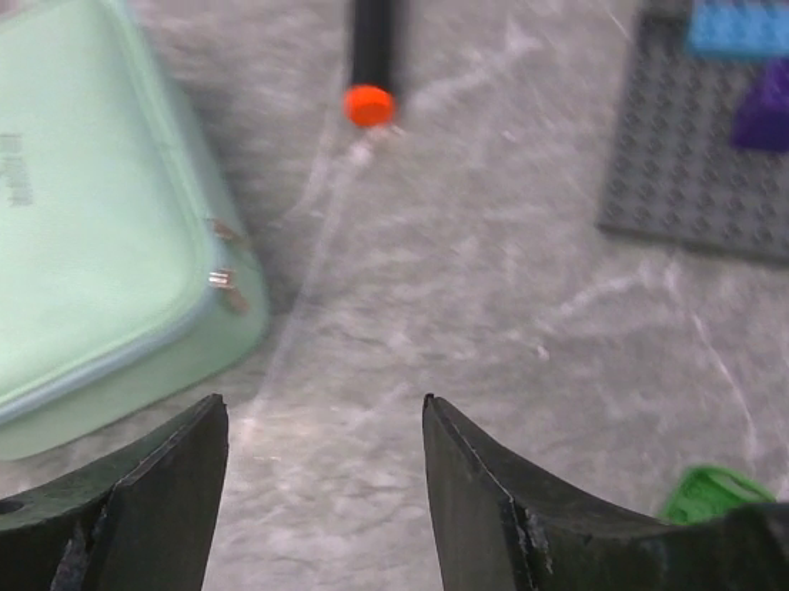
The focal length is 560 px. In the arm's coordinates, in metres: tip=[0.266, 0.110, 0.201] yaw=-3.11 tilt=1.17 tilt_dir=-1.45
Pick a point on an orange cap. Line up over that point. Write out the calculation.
Orange cap: at (368, 103)
Spot straight below the gripper: (402, 462)
Offset right in the image ≈ -0.014 m
Offset up in the image ≈ 0.233 m
Image right, in the arm's axes = (cos(yaw), sin(yaw)) = (cos(-3.11), sin(-3.11)) = (-1.000, -0.032)
Image up, in the arm's axes = (-sin(yaw), cos(yaw)) = (0.032, -1.000)
Move = offset right × image right + offset up × image up = -0.014 × (-1.000, -0.032) + 0.233 × (0.032, -1.000) = (0.021, -0.233) m
Goal = tip + move = (0.266, 0.110) + (0.021, -0.233) = (0.287, -0.123) m
Length of the move = √(0.021² + (-0.233)²) = 0.234 m
Lined up before the move (within 0.02 m)? 0.234 ≥ 0.02, so no
